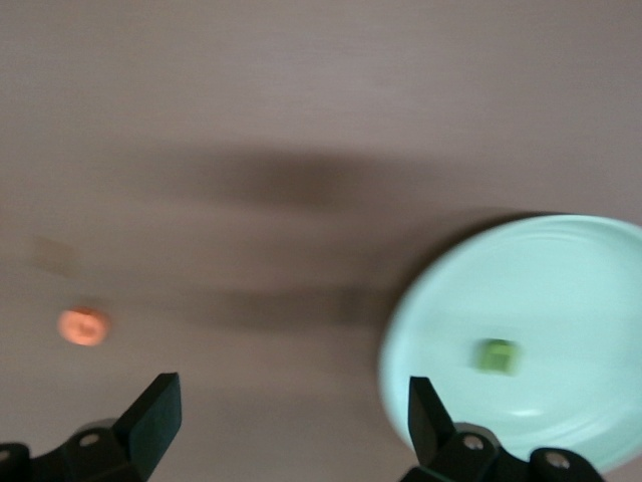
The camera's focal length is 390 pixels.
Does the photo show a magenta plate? no
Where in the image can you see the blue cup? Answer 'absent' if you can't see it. absent
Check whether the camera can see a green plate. yes
